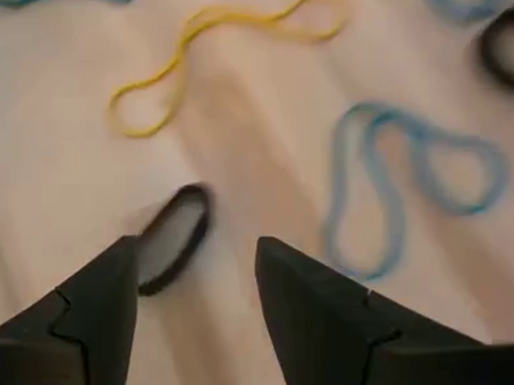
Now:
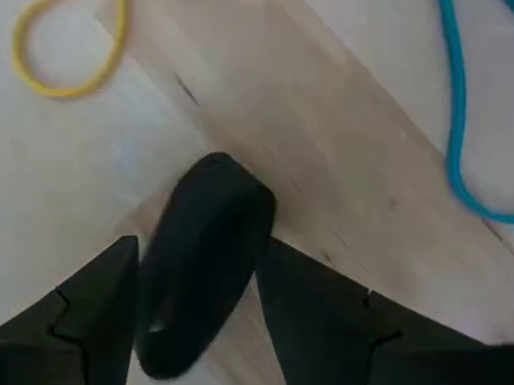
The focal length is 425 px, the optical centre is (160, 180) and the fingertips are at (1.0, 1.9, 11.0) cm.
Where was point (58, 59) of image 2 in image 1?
[131, 116]
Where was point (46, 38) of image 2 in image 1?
[129, 103]
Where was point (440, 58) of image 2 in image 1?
[331, 175]
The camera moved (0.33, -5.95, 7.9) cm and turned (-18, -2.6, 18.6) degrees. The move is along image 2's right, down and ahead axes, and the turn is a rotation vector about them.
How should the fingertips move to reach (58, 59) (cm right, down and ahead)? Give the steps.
Same point in image 1: (131, 116)
Lens distortion: small
Corrected for the turn = (131, 116) rotated by (18, 2.6, -18.6) degrees = (104, -18)
Shift in y = -18 - 59 = -77 px
Pixels from centre = -18 - 180 = -198 px
Depth = (focal length * move down - pixels from centre * move ahead) / shift = (425 * (-5.95) - (-198) * 7.9) / (-77) = (-2528.75 - (-1564.2)) / (-77) = -964.55 / (-77) = 12.5 cm
Right of the camera = (x - centre x) * depth / focal length = (58 - 160) * 12.5 / 425 = -3.0 cm
Down from the camera = (y - centre y) * depth / focal length = (59 - 180) * 12.5 / 425 = -3.6 cm
Offset = (right, down, depth) - fingertips = (-3.0, -3.6, 12.5) - (1.0, 1.9, 11.0) = (-4.0, -5.5, 1.5) cm
Between the fingers? no
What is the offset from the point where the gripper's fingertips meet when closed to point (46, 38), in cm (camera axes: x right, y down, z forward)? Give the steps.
Same point in image 1: (129, 103)
Lens distortion: small
Corrected for the turn = (129, 103) rotated by (18, 2.6, -18.6) degrees = (97, -32)
Shift in y = -32 - 38 = -70 px
Pixels from centre = -32 - 180 = -212 px
Depth = (focal length * move down - pixels from centre * move ahead) / shift = (425 * (-5.95) - (-212) * 7.9) / (-70) = (-2528.75 - (-1674.8)) / (-70) = -853.95 / (-70) = 12.2 cm
Right of the camera = (x - centre x) * depth / focal length = (46 - 160) * 12.2 / 425 = -3.3 cm
Down from the camera = (y - centre y) * depth / focal length = (38 - 180) * 12.2 / 425 = -4.1 cm
Offset = (right, down, depth) - fingertips = (-3.3, -4.1, 12.2) - (1.0, 1.9, 11.0) = (-4.3, -6.0, 1.2) cm
Between the fingers? no
